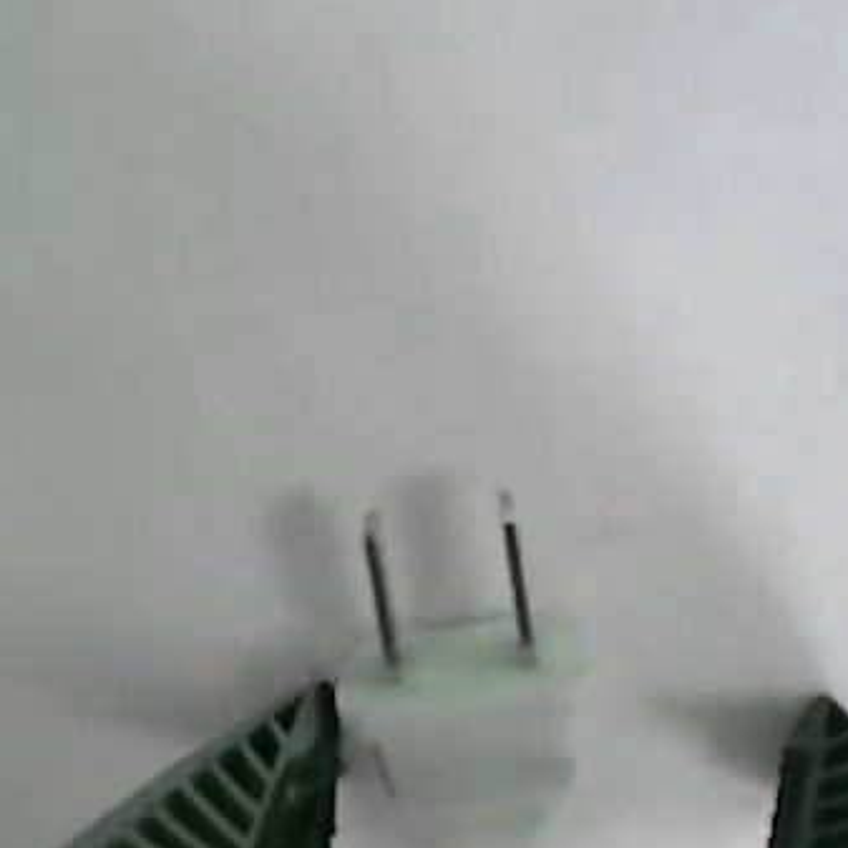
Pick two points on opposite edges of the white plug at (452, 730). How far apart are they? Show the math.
Actual size ≈ 2.6 cm
Edges: (347, 718), (569, 745)
Size in the image = sqrt((569 - 347)^2 + (745 - 718)^2) = 224 px
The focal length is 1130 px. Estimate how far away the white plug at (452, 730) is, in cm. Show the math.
Distance from the camera = focal length * actual size / size in the image = 1130 * 2.6 / 224 = 13.1 cm
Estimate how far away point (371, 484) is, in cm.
12.9
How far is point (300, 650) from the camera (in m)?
0.137
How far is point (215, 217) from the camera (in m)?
0.119
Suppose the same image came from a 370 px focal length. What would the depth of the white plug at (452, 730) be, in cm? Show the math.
Distance from the camera = focal length * actual size / size in the image = 370 * 2.6 / 224 = 4.3 cm
